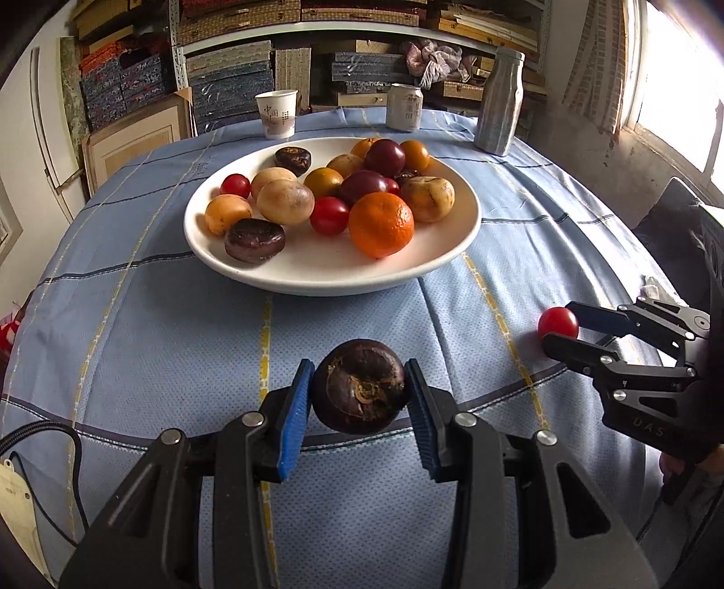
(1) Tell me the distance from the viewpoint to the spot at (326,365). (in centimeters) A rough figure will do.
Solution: about 11 centimeters
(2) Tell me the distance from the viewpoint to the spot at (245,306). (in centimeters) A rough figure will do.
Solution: about 18 centimeters
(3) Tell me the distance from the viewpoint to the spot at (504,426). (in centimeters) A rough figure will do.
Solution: about 13 centimeters
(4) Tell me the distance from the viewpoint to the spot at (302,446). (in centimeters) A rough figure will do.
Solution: about 12 centimeters
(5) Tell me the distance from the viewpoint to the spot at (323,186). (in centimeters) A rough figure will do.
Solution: about 21 centimeters
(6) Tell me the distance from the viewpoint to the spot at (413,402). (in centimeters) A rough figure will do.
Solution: about 10 centimeters
